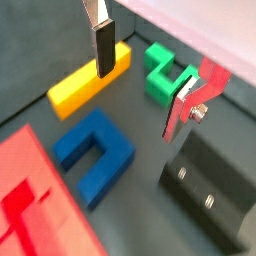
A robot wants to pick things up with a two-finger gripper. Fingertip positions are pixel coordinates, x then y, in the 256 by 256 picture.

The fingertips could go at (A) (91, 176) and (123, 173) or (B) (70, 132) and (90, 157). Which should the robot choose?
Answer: B

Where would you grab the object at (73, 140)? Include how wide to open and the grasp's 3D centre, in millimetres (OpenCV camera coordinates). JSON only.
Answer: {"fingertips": [[92, 161], [114, 116]], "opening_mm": 84, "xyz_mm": [-39, 12, 294]}

